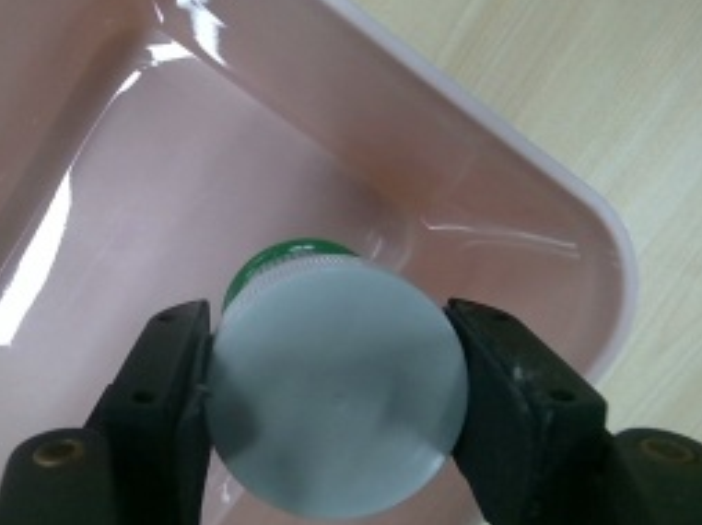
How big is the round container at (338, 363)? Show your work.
Physical size ≈ 3.9 cm
Edges: (220, 331), (450, 446)
Size in the image = √((450 − 220)² + (446 − 331)²) = 257 px
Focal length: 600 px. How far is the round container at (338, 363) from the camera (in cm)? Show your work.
Depth = focal length × physical size ÷ size in the image = 600 × 3.9 ÷ 257 = 9.1 cm
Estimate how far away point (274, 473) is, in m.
0.092
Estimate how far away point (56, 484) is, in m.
0.063
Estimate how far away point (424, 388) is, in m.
0.090
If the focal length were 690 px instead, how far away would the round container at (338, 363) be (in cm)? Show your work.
Depth = focal length × physical size ÷ size in the image = 690 × 3.9 ÷ 257 = 10.5 cm
